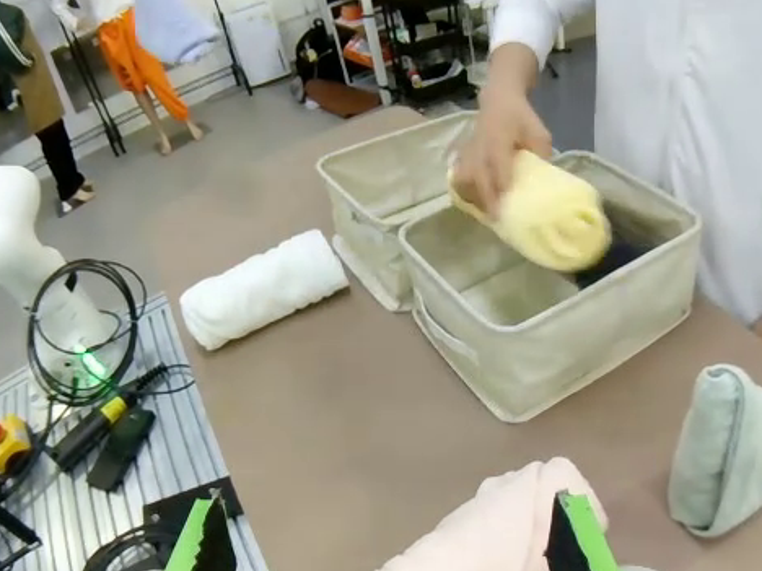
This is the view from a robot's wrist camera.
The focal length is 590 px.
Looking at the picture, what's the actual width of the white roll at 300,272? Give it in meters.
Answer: 0.084
